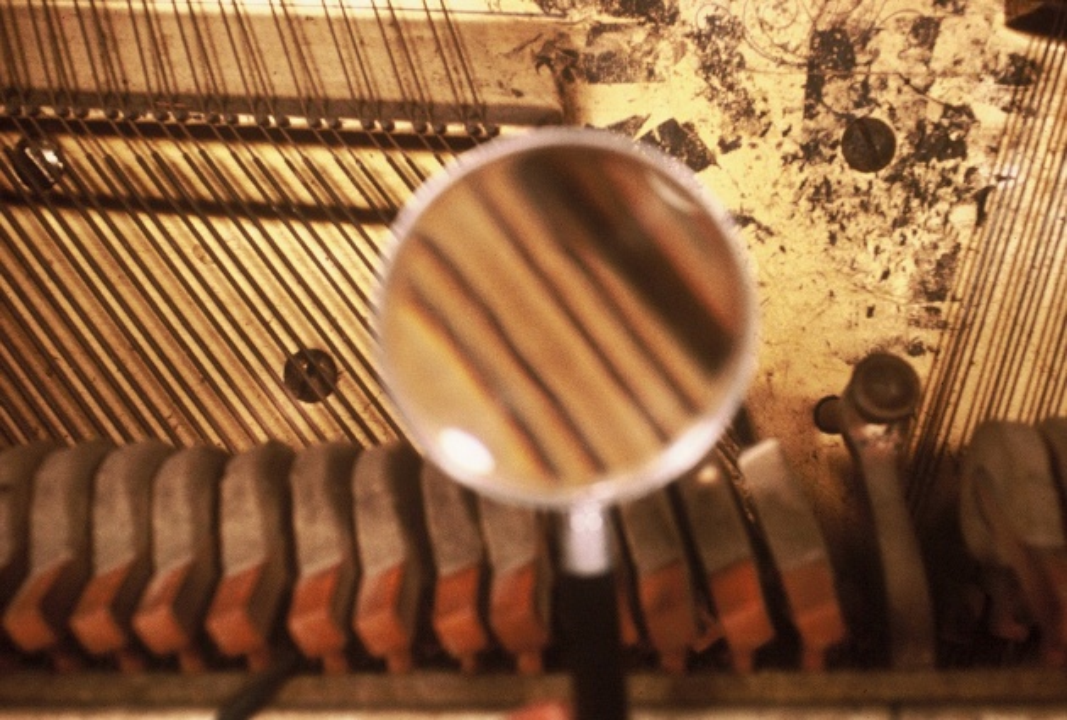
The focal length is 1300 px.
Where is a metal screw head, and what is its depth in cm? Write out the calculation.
Position in the image: (883, 388)
Edge pixels: (852, 371), (917, 407)
Span in the image = sqrt((917 - 852)^2 + (407 - 371)^2) = 74 px
Actual span: about 1.8 cm
Depth = focal length * actual span / span in the image = 1300 * 1.8 / 74 = 31.6 cm
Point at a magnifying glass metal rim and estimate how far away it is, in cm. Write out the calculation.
Position in the image: (681, 443)
Edge pixels: (498, 138), (647, 490)
Span in the image = sqrt((647 - 498)^2 + (490 - 138)^2) = 382 px
Actual span: about 6.6 cm
Depth = focal length * actual span / span in the image = 1300 * 6.6 / 382 = 22.5 cm
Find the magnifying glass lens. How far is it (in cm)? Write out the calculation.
Position in the image: (566, 321)
Edge pixels: (383, 351), (749, 287)
Span in the image = sqrt((749 - 383)^2 + (351 - 287)^2) = 372 px
Actual span: about 6.6 cm
Depth = focal length * actual span / span in the image = 1300 * 6.6 / 372 = 23.1 cm
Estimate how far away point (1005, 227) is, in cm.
37.6
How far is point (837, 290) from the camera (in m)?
0.385
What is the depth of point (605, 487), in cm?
22.3
